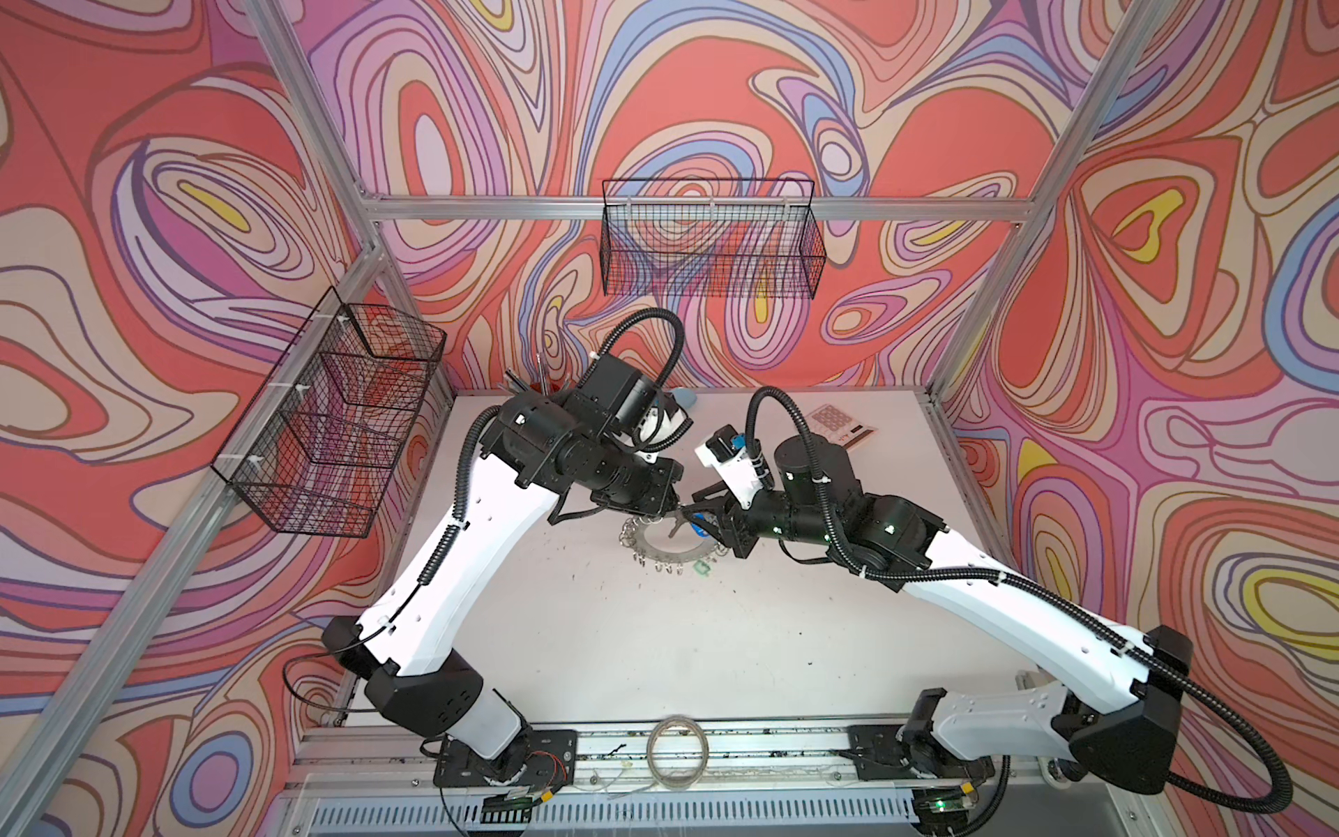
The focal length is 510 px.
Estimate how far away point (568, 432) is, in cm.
41.6
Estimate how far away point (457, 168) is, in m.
0.892
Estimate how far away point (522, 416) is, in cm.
42.9
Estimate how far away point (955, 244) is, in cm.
101.4
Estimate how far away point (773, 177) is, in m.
0.918
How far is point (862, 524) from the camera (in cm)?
51.5
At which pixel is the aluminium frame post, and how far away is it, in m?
(409, 305), 1.058 m
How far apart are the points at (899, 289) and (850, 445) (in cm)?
34.8
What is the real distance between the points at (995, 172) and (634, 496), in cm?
89.9
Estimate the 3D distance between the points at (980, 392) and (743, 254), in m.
0.604
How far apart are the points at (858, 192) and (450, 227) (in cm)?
76.5
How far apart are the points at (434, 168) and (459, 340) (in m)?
0.376
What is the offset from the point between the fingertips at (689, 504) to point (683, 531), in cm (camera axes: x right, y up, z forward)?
-0.7, -3.6, 0.4
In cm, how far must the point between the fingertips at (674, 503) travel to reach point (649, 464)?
10.2
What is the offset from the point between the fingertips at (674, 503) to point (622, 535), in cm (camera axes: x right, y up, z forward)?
-7.3, -5.0, 5.4
